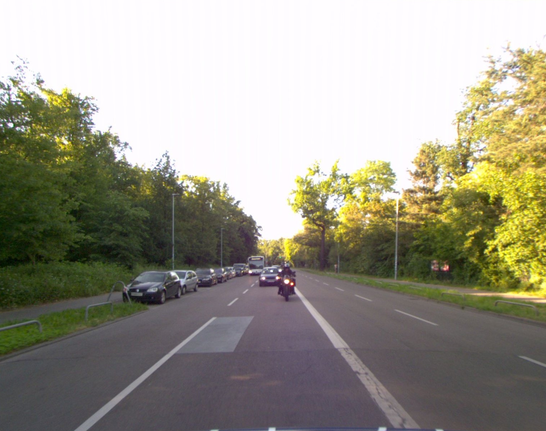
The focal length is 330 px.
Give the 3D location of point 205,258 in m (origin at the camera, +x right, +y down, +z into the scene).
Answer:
(-9.65, 6.24, 46.23)

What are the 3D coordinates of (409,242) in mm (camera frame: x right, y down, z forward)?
(13215, 2707, 31428)

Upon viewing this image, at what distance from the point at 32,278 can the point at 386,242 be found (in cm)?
3337

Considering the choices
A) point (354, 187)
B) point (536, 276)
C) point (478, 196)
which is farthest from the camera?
point (354, 187)

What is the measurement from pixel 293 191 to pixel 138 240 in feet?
149

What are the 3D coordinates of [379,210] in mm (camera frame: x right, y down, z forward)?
(14725, -459, 45751)

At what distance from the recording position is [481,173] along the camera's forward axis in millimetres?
22830

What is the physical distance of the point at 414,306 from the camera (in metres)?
14.5

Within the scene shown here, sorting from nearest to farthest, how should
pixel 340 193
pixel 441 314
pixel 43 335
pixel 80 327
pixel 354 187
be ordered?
pixel 43 335
pixel 80 327
pixel 441 314
pixel 340 193
pixel 354 187

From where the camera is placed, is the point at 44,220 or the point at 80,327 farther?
the point at 44,220

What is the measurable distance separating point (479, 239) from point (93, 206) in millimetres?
26598

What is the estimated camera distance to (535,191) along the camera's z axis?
50.5ft

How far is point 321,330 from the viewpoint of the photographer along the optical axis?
8187mm

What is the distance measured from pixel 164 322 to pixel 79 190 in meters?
20.3

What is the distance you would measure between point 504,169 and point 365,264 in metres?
22.8

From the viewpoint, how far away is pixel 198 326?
28.8 ft

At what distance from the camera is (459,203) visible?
2548 centimetres

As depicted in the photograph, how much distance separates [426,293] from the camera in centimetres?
1704

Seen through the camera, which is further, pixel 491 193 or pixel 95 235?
pixel 95 235

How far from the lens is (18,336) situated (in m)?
7.66

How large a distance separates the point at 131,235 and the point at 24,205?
1494cm

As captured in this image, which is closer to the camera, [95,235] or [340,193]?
[95,235]

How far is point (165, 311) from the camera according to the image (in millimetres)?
12436
